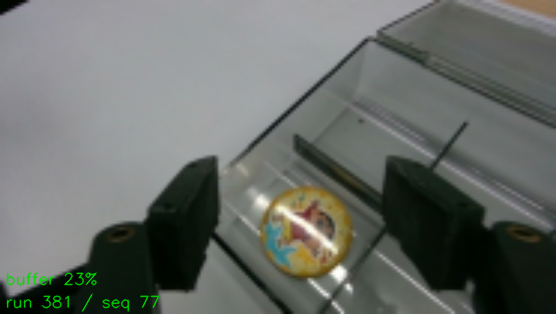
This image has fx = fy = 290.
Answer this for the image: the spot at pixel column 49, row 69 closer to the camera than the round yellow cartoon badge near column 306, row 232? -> No.
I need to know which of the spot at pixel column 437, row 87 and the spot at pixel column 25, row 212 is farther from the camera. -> It would be the spot at pixel column 25, row 212.
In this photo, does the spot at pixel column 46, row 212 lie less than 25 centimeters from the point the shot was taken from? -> Yes.
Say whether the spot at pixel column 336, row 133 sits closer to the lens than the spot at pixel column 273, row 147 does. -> No.
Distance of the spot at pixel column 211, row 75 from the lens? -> Roughly 20.6 centimeters.
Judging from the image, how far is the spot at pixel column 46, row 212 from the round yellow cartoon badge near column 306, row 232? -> Around 14.9 centimeters.
